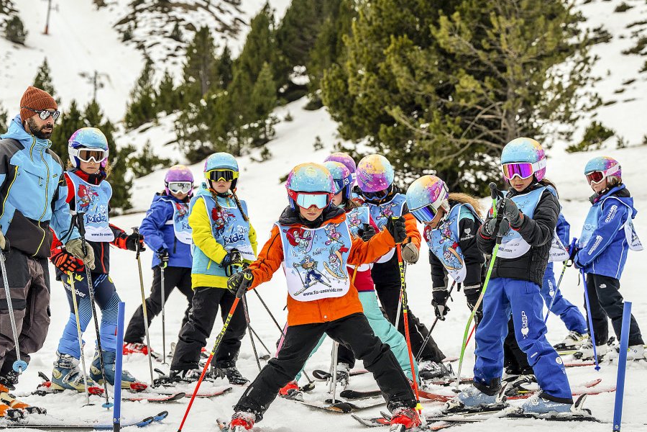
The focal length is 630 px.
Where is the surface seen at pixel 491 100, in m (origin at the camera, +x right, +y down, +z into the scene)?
(4.29, -2.95, 16.37)

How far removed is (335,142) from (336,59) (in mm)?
5092

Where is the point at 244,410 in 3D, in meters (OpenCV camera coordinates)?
(-0.51, 1.26, 4.06)

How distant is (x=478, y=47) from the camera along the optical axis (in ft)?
55.5

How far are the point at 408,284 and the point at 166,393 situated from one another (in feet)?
21.9

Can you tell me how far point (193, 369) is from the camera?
565cm

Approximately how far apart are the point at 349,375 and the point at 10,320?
310cm

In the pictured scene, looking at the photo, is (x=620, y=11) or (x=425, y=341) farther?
(x=620, y=11)

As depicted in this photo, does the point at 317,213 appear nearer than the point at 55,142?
Yes

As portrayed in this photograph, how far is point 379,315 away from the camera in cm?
519

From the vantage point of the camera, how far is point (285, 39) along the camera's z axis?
111 feet

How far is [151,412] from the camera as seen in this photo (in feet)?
14.9

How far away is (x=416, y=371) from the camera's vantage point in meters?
5.64

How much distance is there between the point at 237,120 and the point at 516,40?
47.8ft

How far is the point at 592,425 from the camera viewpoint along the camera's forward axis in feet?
13.6

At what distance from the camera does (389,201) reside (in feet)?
19.1

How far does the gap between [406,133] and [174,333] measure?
33.8 feet

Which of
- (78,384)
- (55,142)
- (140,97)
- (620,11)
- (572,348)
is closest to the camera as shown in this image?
(78,384)

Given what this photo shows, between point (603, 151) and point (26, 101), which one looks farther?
point (603, 151)

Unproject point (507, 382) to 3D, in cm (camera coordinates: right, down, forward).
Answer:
(151, 137, 527)

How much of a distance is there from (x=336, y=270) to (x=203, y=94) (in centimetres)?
3148

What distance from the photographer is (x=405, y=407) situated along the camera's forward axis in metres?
4.05

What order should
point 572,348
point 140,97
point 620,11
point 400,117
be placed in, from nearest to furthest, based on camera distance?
1. point 572,348
2. point 400,117
3. point 620,11
4. point 140,97
